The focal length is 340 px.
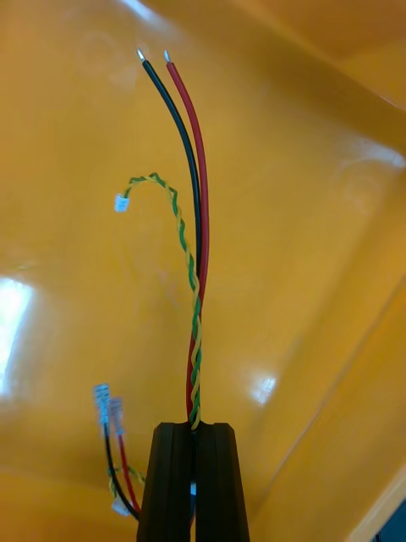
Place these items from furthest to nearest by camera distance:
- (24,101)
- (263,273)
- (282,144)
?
(263,273) > (282,144) > (24,101)

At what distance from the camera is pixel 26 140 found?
0.536ft

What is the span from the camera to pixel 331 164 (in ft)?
0.61

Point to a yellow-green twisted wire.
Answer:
[182,236]

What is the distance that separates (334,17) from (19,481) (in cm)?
31.8

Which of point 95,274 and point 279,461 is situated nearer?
point 95,274

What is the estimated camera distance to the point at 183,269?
19.4cm

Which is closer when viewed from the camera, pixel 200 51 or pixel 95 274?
pixel 200 51

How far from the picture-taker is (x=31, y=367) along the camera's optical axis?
0.20 metres

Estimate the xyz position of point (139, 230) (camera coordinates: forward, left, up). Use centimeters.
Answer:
(18.4, 3.1, 2.2)

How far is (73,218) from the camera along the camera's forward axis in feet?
0.58

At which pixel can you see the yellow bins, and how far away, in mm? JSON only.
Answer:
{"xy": [321, 169], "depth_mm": 185}

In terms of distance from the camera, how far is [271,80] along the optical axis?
0.552 ft

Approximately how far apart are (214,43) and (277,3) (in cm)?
3.2

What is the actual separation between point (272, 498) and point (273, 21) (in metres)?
0.31

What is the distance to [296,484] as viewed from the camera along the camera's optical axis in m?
0.23

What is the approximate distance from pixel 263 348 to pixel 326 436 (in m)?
0.08

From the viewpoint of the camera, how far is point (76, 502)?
0.735ft

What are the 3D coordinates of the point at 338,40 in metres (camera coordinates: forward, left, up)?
(0.154, -0.067, 0.108)
